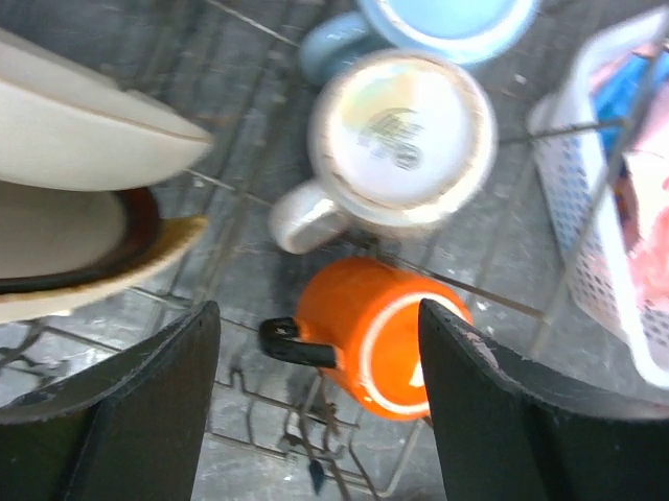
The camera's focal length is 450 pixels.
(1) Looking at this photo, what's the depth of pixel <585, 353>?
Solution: Around 44.9cm
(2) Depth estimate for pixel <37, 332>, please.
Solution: Around 31.8cm
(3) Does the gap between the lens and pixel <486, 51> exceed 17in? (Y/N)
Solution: N
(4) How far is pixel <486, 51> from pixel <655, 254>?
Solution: Around 27.0cm
